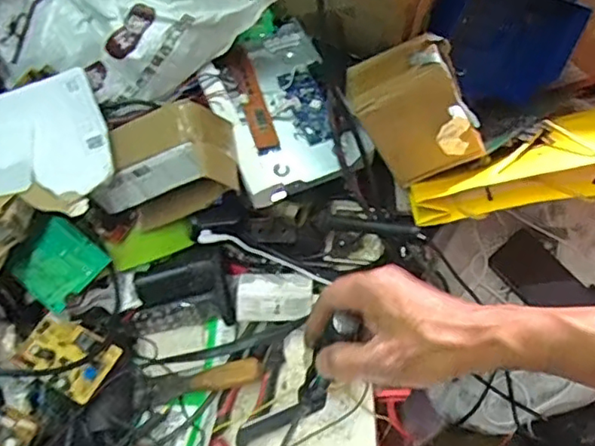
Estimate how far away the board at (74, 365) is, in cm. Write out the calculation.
Opposite edges: (31, 331), (104, 381)
True size ≈ 8.7 cm
Size in pixels = √((104 - 31)² + (381 - 331)²) = 88 px
Focal length ≈ 590 px
Depth = focal length × true size / size in pixels = 590 × 8.7 / 88 = 58.3 cm
